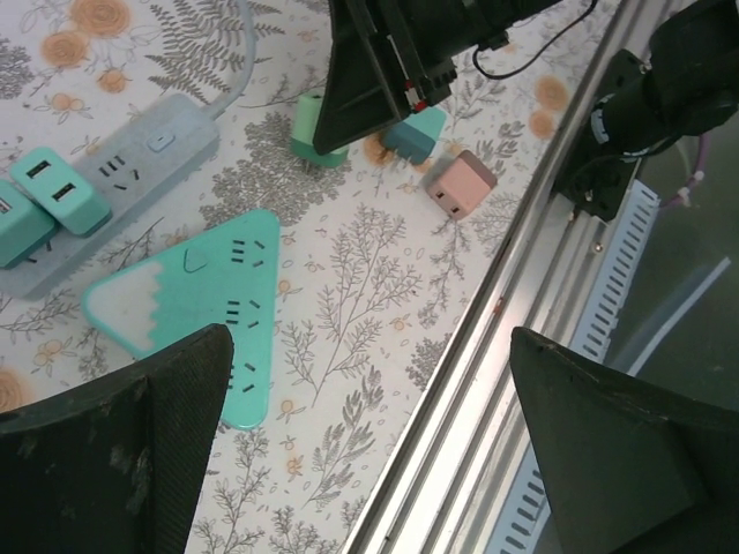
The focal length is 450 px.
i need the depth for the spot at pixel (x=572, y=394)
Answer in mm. Approx. 101 millimeters
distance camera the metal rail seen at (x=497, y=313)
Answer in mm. Approx. 394 millimeters
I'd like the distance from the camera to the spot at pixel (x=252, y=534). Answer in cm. Approx. 30.9 centimeters
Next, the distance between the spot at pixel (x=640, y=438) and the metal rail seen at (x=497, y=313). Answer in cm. Approx. 32.6 centimeters
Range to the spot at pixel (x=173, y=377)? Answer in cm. Approx. 10.7 centimeters
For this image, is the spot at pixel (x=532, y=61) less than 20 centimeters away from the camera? No
